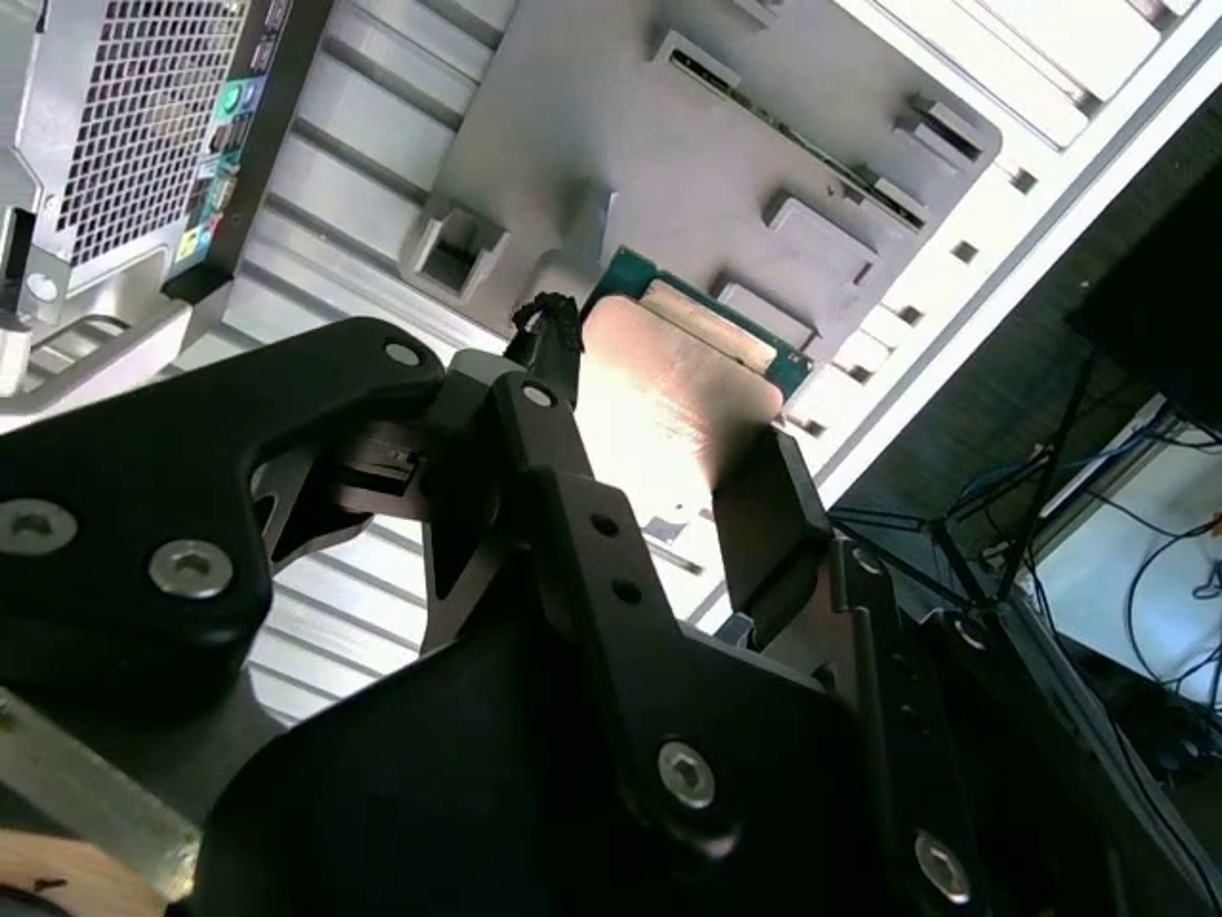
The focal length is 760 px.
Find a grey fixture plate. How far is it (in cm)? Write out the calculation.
Pixel: (579, 106)
Opposite edges: (450, 150), (966, 190)
Span in the image = sqrt((966 - 450)**2 + (190 - 150)**2) = 518 px
Actual span ~ 24.3 cm
Depth = focal length * actual span / span in the image = 760 * 24.3 / 518 = 35.7 cm
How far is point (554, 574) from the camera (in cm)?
8.3
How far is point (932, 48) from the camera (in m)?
0.331
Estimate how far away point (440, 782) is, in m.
0.062
